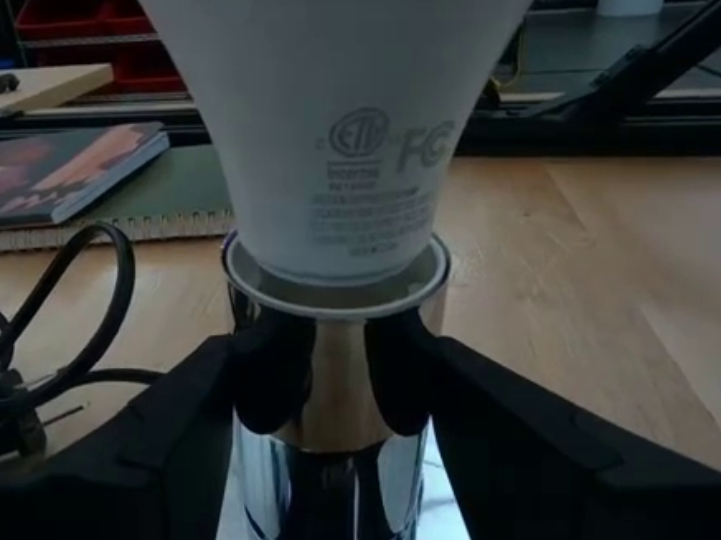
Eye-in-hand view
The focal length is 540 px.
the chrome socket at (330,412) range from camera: 9.4 cm
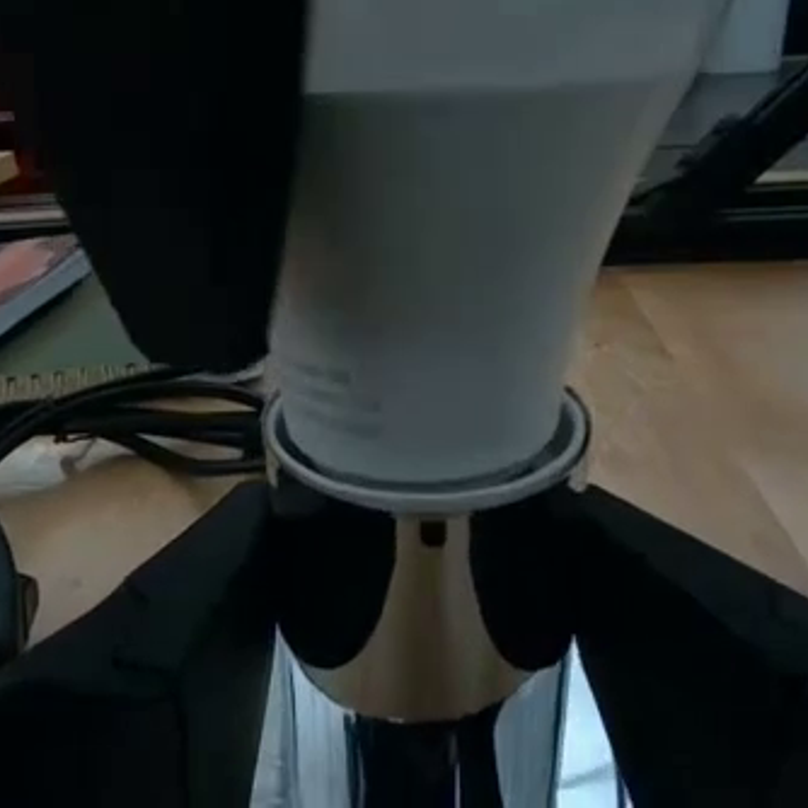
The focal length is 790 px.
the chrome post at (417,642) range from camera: 8.9 cm
